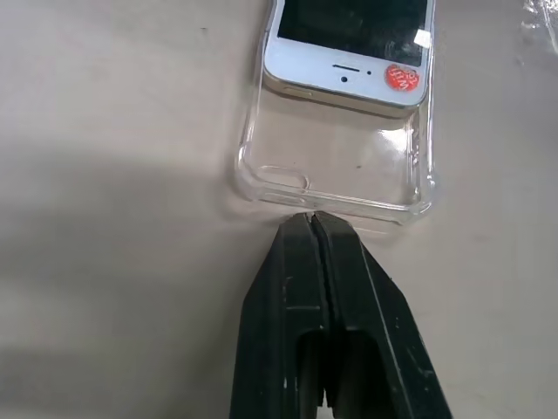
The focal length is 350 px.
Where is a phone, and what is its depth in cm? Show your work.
Pixel: (357, 54)
Edges: (265, 51), (431, 59)
Apparent size = sqrt((431 - 265)^2 + (59 - 51)^2) = 166 px
Physical size: about 5.6 cm
Depth = focal length * physical size / apparent size = 350 * 5.6 / 166 = 11.8 cm
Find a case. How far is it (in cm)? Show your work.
Pixel: (309, 154)
Edges: (246, 118), (431, 136)
Apparent size = sqrt((431 - 246)^2 + (136 - 118)^2) = 186 px
Physical size: about 6.1 cm
Depth = focal length * physical size / apparent size = 350 * 6.1 / 186 = 11.5 cm
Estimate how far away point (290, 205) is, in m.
0.102
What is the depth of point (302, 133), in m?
0.110
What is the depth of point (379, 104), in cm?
10.9
